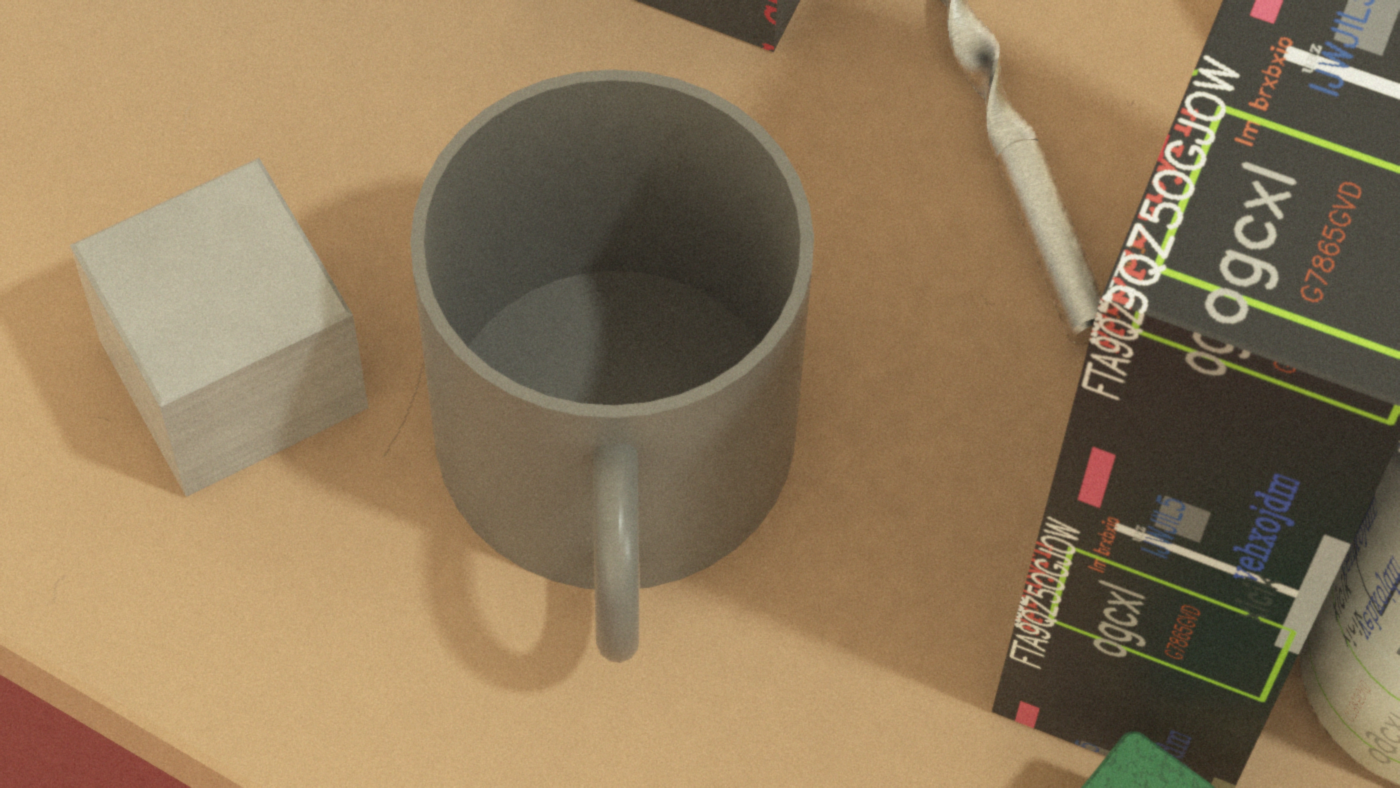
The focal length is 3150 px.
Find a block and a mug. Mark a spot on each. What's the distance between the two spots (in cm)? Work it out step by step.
Block: pixel (222, 325), depth ≈ 74.1 cm
Mug: pixel (613, 303), depth ≈ 79.9 cm
Offset in the image plane ≈ 9.1 cm
Depth offset = 79.9 − 74.1 = 5.8 cm
Straight-line distance = √(offset in the image plane² + depth offset²) = √(9.1² + 5.8²) = 10.8 cm
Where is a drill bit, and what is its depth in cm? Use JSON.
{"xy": [1027, 177], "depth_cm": 80.9}
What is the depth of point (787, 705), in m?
0.753
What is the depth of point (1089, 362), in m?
0.595
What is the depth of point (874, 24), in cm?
84.5
